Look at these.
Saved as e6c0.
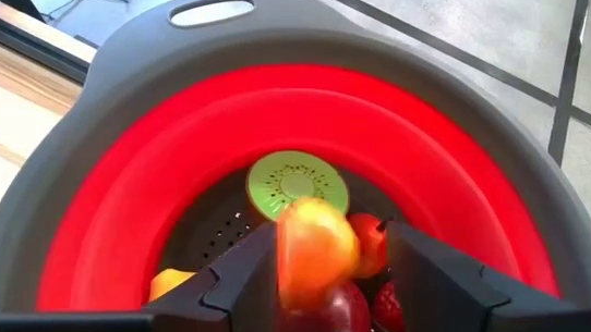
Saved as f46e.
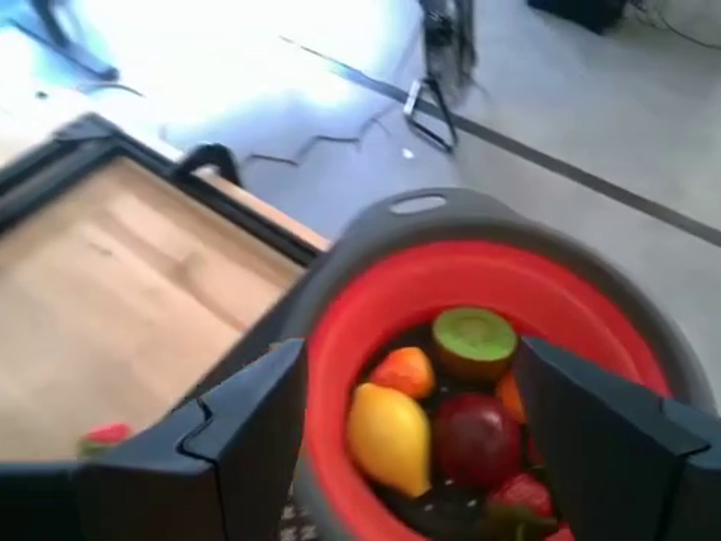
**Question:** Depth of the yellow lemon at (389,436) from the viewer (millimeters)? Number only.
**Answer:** 249

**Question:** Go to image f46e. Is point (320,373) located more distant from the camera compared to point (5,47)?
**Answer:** no

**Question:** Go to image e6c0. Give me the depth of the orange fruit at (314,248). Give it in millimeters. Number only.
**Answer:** 119

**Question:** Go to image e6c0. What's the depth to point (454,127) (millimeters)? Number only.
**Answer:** 155

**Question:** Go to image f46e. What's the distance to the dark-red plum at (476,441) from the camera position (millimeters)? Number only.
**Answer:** 242

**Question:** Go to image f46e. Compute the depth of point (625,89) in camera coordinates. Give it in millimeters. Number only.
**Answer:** 2056

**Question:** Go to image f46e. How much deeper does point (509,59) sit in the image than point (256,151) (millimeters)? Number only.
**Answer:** 295

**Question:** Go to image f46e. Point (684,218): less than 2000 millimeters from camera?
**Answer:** yes

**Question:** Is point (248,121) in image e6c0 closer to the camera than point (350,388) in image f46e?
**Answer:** yes

